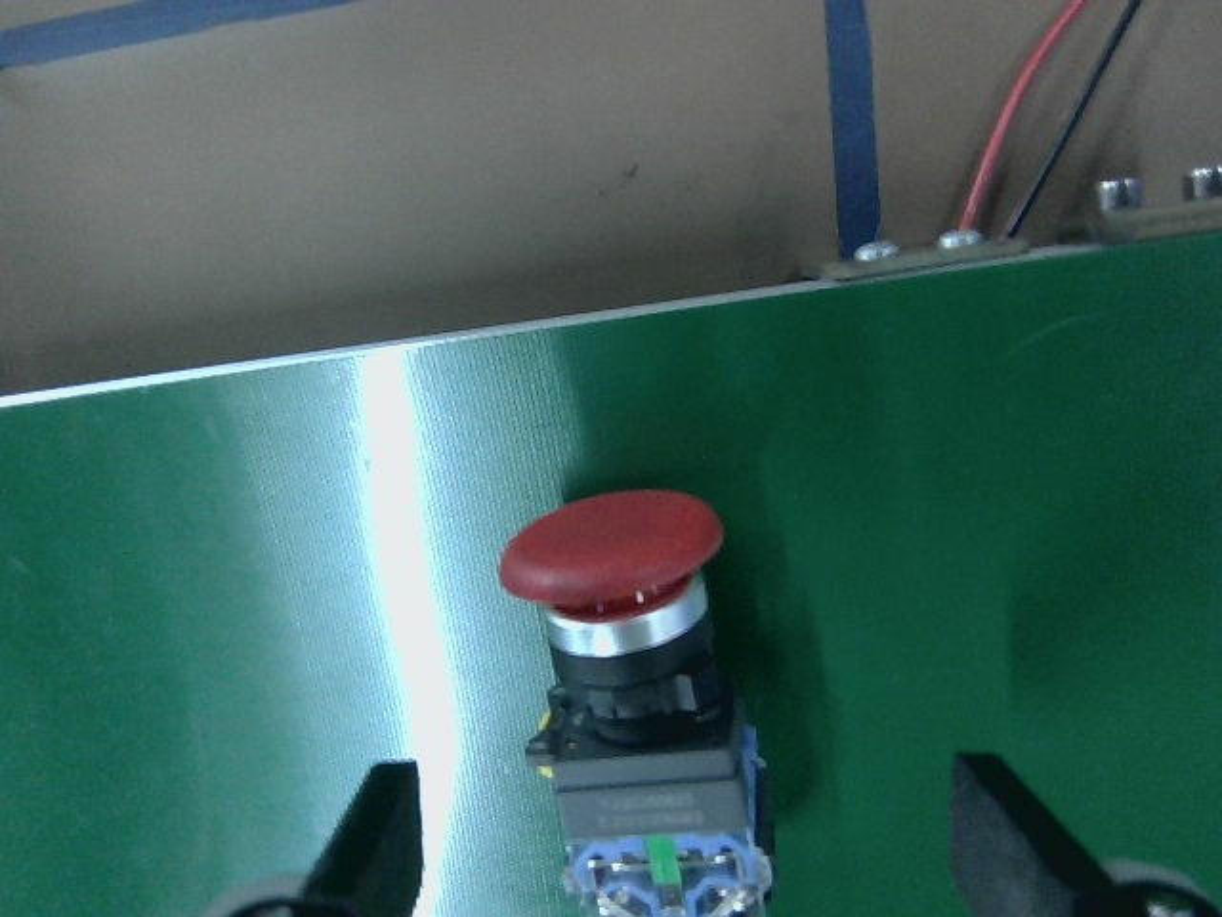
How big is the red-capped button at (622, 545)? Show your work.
Physical size ≈ 4.0 cm
Edge pixels: (501, 574), (719, 523)
Size in the image = √((719 − 501)² + (574 − 523)²) = 224 px
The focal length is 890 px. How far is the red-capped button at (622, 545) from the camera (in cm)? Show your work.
Distance = focal length × physical size / size in the image = 890 × 4.0 / 224 = 15.9 cm
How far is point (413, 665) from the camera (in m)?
0.189
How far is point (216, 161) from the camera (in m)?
0.240
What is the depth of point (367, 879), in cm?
11.6
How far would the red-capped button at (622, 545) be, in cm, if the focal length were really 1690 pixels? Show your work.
Distance = focal length × physical size / size in the image = 1690 × 4.0 / 224 = 30.2 cm
